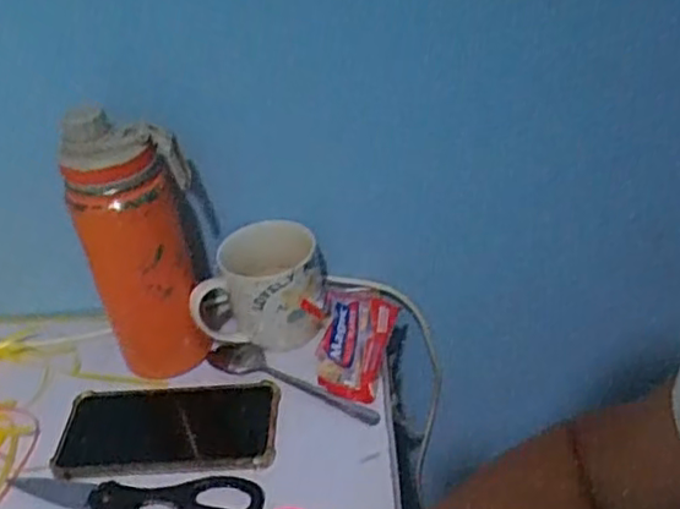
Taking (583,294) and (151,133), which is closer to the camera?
(151,133)

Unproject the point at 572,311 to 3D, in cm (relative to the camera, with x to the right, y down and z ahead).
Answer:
(24.2, 5.9, 77.8)

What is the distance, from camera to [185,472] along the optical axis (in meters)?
0.559

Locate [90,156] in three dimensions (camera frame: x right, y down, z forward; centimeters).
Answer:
(-17.5, -6.9, 53.6)

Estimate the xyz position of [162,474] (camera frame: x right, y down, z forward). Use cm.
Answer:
(-13.1, 16.2, 55.9)

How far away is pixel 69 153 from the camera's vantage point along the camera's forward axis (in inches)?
20.93

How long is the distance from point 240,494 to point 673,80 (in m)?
0.432

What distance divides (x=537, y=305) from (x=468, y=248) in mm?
123

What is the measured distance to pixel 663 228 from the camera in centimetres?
70.0

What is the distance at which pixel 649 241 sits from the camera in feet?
2.327

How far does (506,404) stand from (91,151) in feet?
1.773

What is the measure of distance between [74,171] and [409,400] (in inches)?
17.77

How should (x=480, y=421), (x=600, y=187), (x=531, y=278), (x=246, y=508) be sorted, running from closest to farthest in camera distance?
(x=246, y=508)
(x=600, y=187)
(x=531, y=278)
(x=480, y=421)

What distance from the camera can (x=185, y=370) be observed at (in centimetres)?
65.2

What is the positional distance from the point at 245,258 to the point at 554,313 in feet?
1.085

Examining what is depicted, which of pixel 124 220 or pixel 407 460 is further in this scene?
pixel 407 460

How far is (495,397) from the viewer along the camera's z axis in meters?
0.847

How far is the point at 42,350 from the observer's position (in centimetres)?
69.3

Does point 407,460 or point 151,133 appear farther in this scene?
point 407,460

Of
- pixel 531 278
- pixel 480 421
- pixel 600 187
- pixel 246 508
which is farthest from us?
pixel 480 421

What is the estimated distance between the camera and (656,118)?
575 mm

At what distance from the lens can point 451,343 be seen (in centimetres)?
80.0

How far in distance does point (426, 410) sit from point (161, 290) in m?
0.366
